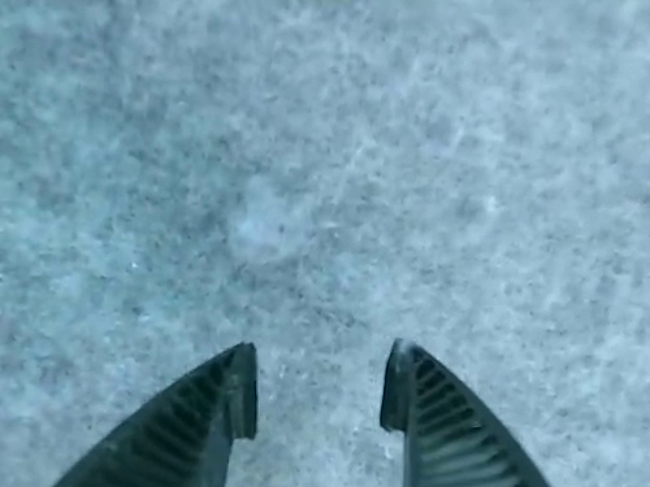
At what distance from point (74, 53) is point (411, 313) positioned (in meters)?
0.093

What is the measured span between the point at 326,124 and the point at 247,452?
0.257ft

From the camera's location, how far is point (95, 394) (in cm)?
13.3

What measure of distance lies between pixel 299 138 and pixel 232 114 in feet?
0.051

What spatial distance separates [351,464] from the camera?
0.458 ft

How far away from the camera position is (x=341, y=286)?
134mm

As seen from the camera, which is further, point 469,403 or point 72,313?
point 72,313

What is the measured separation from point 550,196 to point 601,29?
1.49 inches

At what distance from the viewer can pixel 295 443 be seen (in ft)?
0.452

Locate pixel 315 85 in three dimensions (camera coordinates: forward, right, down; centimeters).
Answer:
(12.8, -0.2, -3.4)

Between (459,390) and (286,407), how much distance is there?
0.047m

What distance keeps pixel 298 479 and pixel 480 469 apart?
0.062 m

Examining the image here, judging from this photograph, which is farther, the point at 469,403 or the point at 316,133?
the point at 316,133

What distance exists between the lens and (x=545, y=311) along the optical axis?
0.139 meters

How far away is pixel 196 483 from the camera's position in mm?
87

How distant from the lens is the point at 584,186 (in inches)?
5.33

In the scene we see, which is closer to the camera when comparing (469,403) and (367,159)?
(469,403)

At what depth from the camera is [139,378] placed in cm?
13.3

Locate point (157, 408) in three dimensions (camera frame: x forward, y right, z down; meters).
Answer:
(0.100, -0.029, 0.029)

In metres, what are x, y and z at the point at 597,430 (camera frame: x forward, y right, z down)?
(0.143, 0.066, 0.045)

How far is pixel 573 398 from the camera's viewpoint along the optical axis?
0.142 metres
